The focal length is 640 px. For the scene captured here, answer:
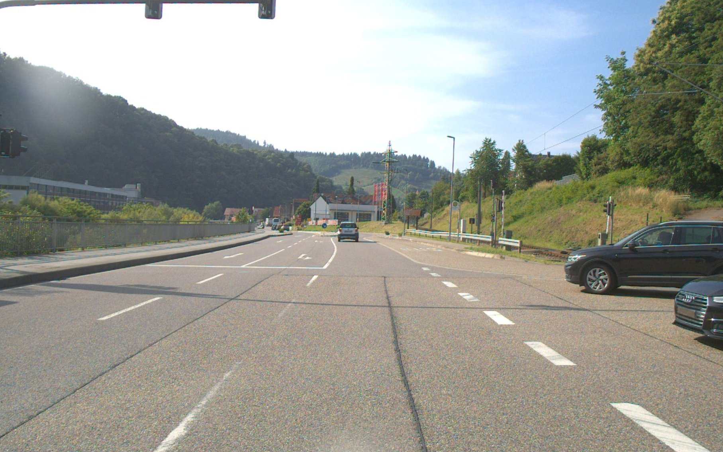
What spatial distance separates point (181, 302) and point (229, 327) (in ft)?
9.79

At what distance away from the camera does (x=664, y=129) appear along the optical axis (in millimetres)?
44981

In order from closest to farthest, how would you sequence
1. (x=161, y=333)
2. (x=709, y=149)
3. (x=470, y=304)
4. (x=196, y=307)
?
(x=161, y=333)
(x=196, y=307)
(x=470, y=304)
(x=709, y=149)

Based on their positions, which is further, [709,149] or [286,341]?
[709,149]

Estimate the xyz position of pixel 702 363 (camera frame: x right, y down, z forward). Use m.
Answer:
(3.94, 1.52, 7.35)

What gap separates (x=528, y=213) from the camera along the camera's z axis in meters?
79.5

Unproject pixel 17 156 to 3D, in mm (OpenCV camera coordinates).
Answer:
(-8879, -1712, 16813)

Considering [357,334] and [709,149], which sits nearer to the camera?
[357,334]

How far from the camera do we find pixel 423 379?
6341 millimetres

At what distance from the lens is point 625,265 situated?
14.4 m

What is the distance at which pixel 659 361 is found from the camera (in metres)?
7.42

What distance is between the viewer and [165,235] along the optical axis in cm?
3644

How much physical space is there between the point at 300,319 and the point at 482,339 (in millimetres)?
3095

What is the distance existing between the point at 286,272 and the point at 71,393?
13.7 m

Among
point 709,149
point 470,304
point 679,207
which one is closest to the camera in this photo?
point 470,304

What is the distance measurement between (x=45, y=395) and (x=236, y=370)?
5.93 ft

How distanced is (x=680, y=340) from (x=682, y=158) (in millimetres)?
41810

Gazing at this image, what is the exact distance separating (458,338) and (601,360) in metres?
1.95

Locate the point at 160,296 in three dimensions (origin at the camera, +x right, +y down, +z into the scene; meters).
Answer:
(-4.06, 1.35, 13.10)

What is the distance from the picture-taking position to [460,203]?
162 feet

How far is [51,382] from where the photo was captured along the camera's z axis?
608 cm

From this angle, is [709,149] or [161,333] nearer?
[161,333]

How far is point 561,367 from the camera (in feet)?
23.2
